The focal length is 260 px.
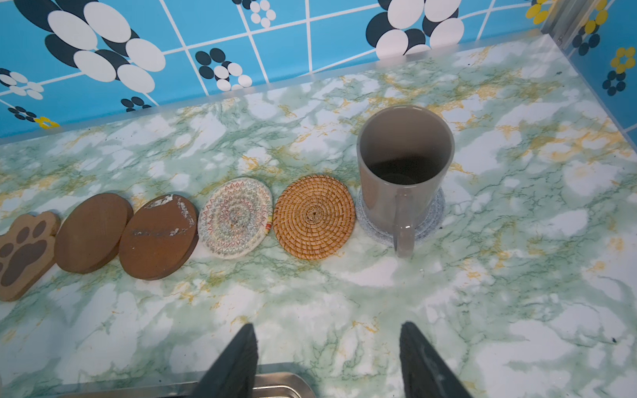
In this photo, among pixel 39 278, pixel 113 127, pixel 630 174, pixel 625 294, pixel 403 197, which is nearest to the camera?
pixel 403 197

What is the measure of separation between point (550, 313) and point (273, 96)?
1.458ft

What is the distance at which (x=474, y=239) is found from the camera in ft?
0.950

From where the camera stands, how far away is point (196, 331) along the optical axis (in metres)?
0.308

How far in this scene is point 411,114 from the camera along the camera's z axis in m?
0.234

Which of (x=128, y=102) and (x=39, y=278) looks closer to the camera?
(x=39, y=278)

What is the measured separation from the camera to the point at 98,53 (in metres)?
0.424

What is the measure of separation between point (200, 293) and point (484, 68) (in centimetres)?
49.5

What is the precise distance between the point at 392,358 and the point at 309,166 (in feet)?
0.774

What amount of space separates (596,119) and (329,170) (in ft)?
1.136

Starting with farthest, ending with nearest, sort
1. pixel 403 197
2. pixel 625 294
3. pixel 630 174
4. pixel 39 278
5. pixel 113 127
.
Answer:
pixel 113 127
pixel 39 278
pixel 630 174
pixel 625 294
pixel 403 197

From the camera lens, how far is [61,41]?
0.407 metres

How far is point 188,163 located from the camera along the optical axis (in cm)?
41.2

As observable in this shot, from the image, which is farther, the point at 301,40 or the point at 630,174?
the point at 301,40

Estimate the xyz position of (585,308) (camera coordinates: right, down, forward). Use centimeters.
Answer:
(25.7, 9.9, 24.6)

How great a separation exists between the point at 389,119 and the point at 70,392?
0.442 m

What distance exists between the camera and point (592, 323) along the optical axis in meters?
0.240

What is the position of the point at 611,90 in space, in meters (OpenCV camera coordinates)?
(0.429, -0.150, 0.359)

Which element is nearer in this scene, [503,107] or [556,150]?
[556,150]

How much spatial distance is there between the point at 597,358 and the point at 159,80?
67.7 centimetres

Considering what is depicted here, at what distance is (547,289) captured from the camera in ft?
0.846

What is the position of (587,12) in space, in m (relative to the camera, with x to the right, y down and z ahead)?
(0.406, -0.266, 0.366)

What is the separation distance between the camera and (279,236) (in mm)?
329
